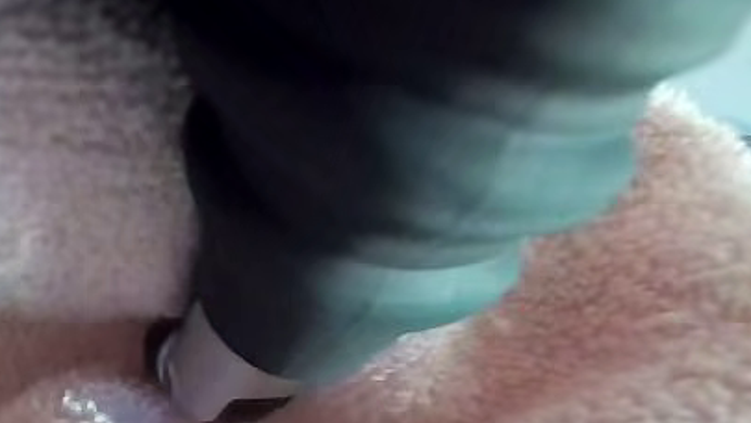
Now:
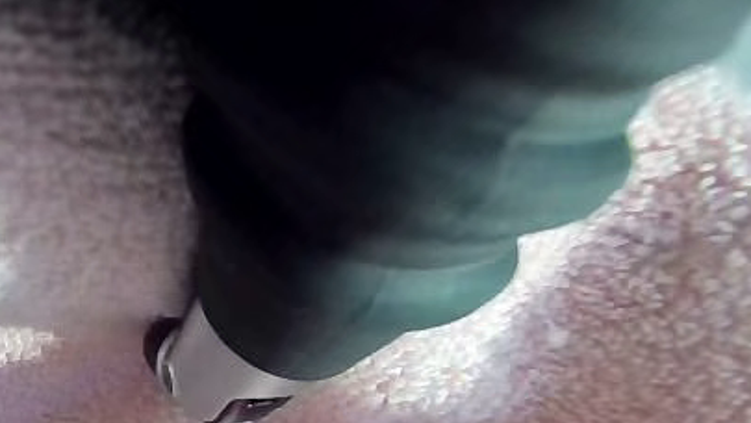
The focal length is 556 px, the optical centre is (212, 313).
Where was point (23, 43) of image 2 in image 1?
moved
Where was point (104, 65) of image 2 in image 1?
moved
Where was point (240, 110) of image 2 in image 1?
on the gripper
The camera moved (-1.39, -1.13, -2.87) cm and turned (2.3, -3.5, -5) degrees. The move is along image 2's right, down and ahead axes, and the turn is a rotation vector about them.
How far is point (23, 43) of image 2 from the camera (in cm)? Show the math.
In image 1: it moved, so can't triangulate
Estimated depth ≈ 8.0 cm
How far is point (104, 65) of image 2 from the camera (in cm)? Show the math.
In image 1: it moved, so can't triangulate
Estimated depth ≈ 8.2 cm
